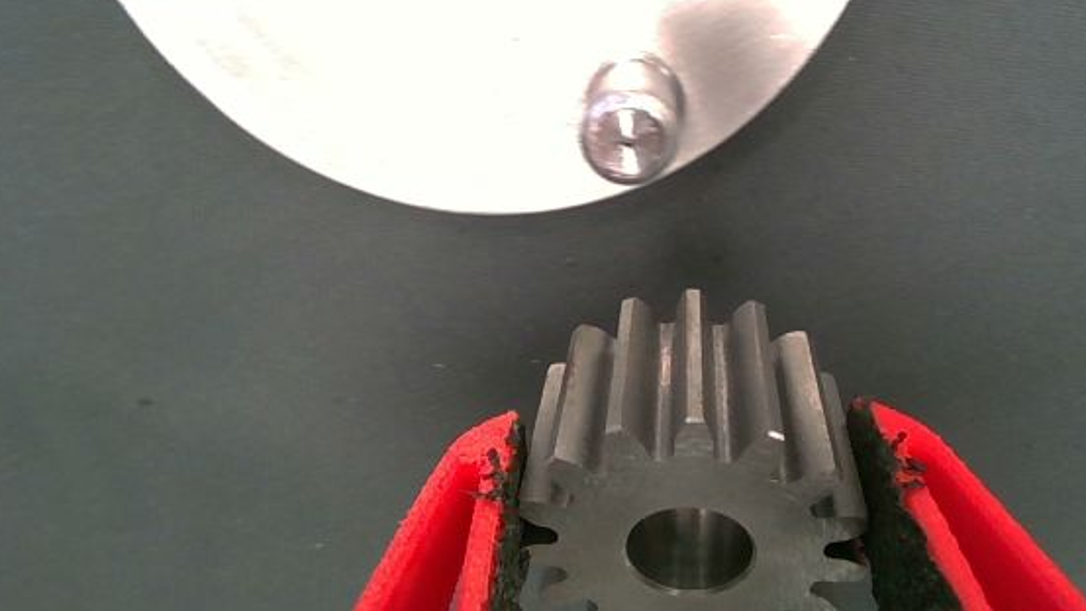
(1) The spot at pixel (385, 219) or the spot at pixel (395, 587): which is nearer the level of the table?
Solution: It's the spot at pixel (385, 219).
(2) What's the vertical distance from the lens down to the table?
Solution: It's 5.1 in up.
